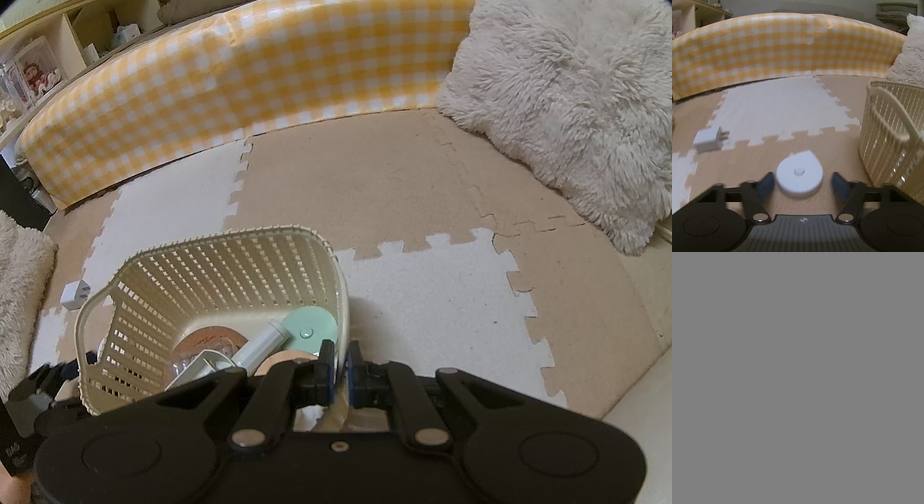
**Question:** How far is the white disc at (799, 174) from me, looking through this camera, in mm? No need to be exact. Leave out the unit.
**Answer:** 147

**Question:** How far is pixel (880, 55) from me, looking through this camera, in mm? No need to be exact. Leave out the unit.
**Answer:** 445

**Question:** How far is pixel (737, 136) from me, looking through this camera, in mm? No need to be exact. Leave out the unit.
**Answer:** 230

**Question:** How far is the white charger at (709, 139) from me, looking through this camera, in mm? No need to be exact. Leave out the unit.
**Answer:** 192

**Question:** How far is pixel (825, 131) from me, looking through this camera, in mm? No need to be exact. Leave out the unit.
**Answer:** 231

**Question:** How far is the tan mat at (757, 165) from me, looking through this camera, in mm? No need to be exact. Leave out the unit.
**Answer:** 180

